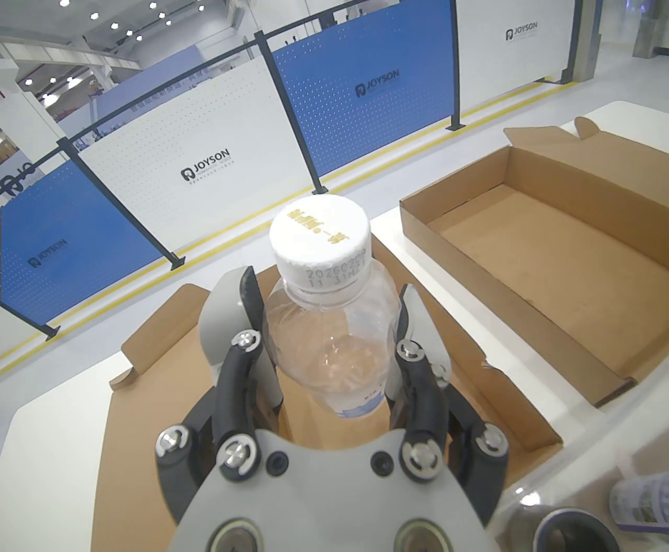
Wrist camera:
Of the pair the spot at pixel (299, 257) and the spot at pixel (396, 141), the one farther out is the spot at pixel (396, 141).
Depth-wise, the spot at pixel (600, 274) exceeds the spot at pixel (534, 486) by 8.9 centimetres.
Relative to the camera, the spot at pixel (69, 466) sits at a depth of 33.3 centimetres.
